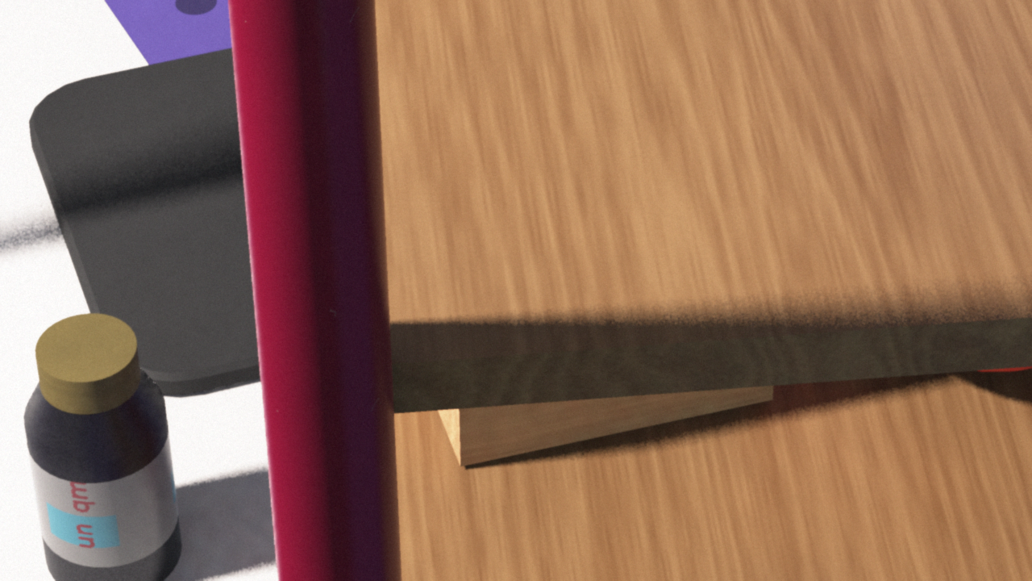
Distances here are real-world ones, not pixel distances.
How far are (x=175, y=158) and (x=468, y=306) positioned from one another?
0.60m

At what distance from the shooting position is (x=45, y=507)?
3.026 feet

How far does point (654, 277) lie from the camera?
0.50 metres

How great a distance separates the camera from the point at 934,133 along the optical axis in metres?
0.53

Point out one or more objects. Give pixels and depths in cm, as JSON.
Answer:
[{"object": "bottle", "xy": [101, 456], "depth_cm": 89.9}]

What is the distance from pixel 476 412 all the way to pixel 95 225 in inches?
14.97

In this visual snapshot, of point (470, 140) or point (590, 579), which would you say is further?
point (590, 579)

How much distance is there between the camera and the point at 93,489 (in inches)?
35.70

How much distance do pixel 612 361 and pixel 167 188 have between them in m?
0.60

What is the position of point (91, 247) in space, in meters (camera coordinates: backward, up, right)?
(-1.048, 0.015, -0.146)

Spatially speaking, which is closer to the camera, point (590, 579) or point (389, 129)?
point (389, 129)

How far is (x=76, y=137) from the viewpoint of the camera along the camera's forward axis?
109.3cm

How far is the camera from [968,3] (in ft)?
1.83

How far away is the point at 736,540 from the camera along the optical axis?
2.295ft

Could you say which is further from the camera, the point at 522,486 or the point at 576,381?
the point at 522,486

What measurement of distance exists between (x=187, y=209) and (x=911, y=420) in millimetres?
399

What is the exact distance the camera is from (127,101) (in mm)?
1109

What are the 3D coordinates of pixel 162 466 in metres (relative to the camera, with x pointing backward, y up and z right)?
(-0.919, -0.053, -0.107)
